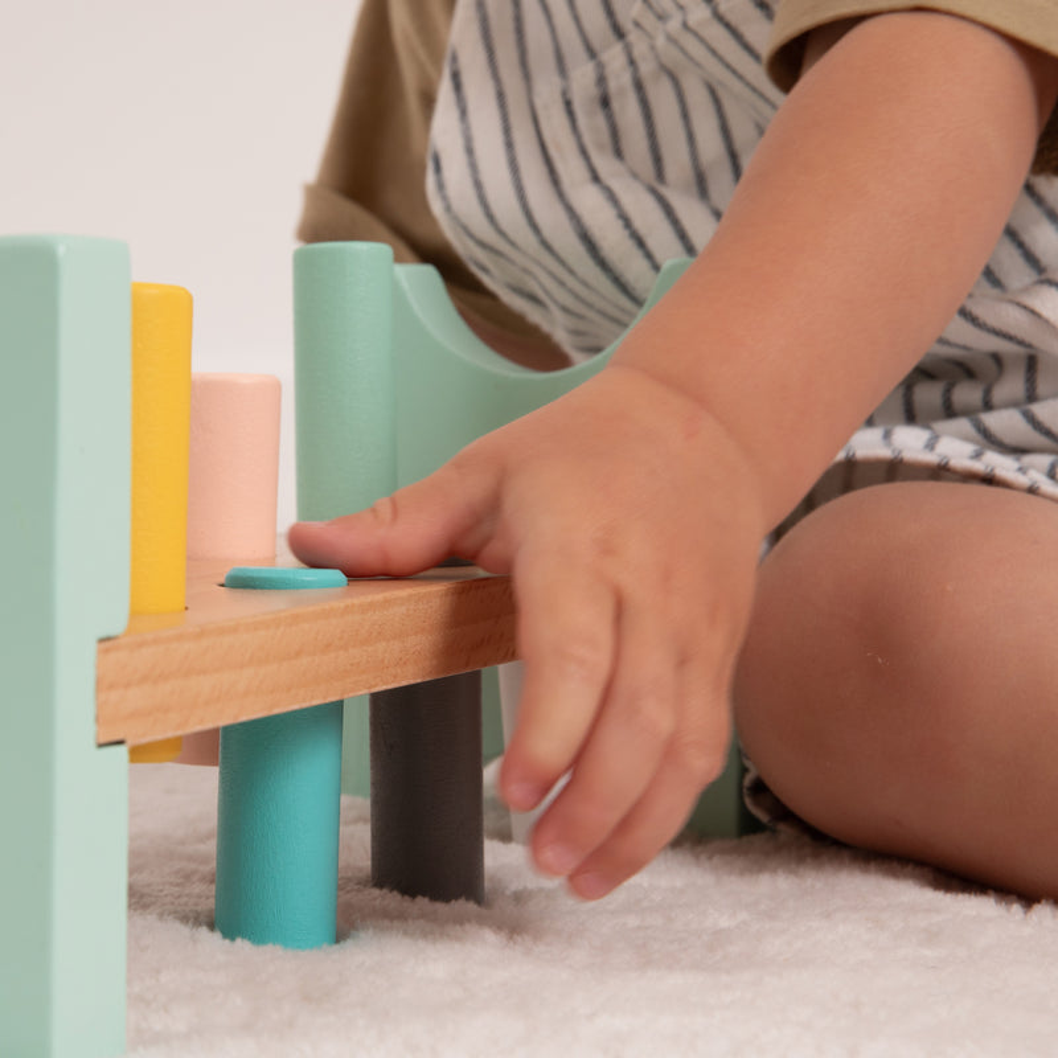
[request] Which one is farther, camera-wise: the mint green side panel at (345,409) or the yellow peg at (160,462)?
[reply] mint green side panel
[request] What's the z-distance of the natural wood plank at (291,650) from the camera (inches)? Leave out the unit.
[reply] 14.5
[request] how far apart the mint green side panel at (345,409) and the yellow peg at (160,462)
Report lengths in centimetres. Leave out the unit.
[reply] 12.8
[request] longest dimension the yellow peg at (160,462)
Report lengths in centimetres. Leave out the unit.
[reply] 8.4
